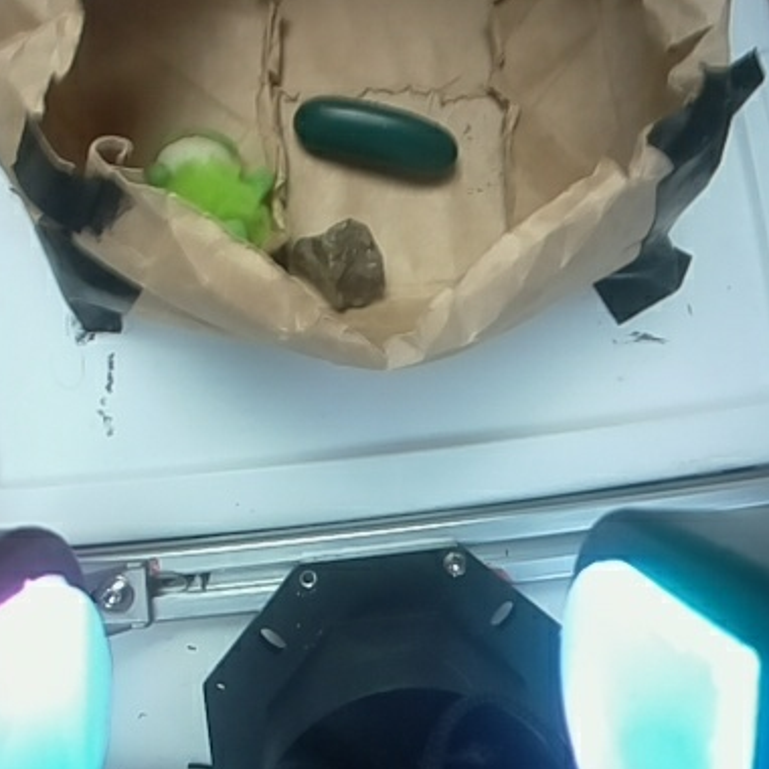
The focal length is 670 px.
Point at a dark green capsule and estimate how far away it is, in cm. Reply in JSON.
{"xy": [375, 136], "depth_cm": 28.5}
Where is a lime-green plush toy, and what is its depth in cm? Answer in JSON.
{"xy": [197, 166], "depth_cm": 26.1}
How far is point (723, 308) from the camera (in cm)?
28.7
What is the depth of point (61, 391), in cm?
29.5
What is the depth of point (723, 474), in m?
0.28
